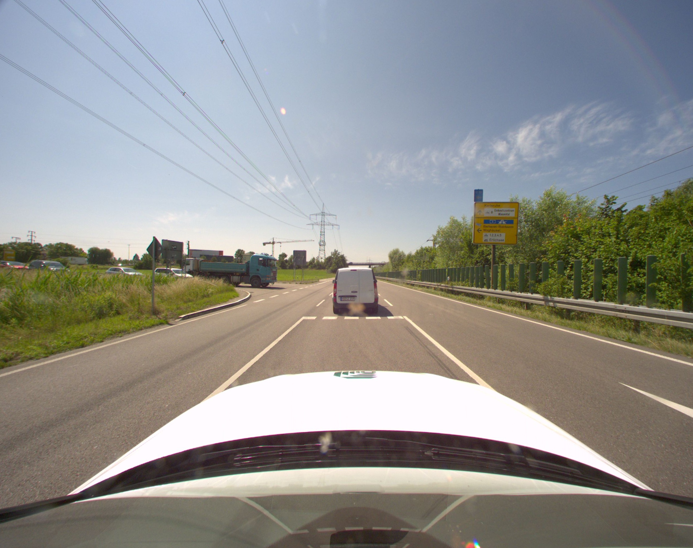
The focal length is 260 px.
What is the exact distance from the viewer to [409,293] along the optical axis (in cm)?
1974

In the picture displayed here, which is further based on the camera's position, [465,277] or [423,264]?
[423,264]

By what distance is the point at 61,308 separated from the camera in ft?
24.6

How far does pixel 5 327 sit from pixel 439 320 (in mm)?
11270

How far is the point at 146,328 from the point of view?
7.47 metres

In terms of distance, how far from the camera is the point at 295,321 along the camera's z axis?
8272 mm

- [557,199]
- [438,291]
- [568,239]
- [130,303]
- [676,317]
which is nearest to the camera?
[676,317]

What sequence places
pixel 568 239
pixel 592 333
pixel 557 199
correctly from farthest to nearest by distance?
pixel 557 199
pixel 568 239
pixel 592 333

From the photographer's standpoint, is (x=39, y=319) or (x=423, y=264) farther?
(x=423, y=264)

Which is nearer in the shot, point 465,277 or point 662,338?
point 662,338

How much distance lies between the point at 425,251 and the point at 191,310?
30.5 metres

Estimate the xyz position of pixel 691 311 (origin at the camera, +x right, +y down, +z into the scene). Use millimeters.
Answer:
(7047, 787, 5368)

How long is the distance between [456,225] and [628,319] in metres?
19.3

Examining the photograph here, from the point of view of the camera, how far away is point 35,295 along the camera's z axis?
25.6ft

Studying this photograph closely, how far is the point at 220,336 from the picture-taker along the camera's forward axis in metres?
6.45

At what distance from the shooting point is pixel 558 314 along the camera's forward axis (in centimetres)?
854

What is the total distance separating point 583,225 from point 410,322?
408 inches

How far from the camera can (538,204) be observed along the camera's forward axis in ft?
49.5

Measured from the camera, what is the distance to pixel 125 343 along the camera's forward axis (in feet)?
19.4

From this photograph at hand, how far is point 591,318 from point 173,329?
12.3 meters

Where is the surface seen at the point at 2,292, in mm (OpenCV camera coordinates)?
(-9503, 540, 7061)

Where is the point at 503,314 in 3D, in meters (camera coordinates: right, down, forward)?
(5.48, 1.50, 9.34)

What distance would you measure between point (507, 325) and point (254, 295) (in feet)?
52.1
